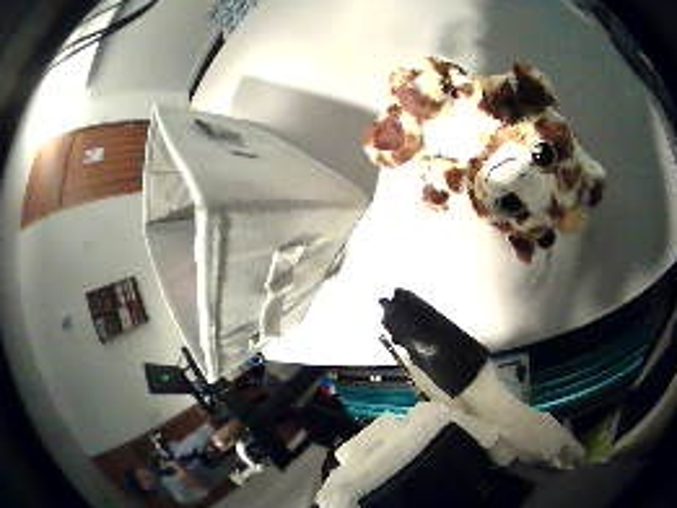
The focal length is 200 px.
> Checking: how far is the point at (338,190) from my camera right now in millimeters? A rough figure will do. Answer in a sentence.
From where the picture was taken, the point at (338,190) is about 164 millimeters away.
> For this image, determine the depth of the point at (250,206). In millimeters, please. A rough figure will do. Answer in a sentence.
The camera sees the point at (250,206) at a depth of 85 millimeters.
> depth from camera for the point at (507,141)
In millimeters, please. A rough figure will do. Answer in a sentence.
The estimated depth of the point at (507,141) from the camera is 71 millimeters.
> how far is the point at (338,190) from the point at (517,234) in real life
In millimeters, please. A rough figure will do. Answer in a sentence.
Measured in 3D, the distance from the point at (517,234) to the point at (338,190) is 145 millimeters.
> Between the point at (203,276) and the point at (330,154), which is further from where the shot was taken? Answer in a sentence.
In this photo, of the point at (330,154) and the point at (203,276), the more distant one is the point at (330,154).
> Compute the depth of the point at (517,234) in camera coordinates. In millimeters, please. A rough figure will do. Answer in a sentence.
The point at (517,234) is at a depth of 104 millimeters.
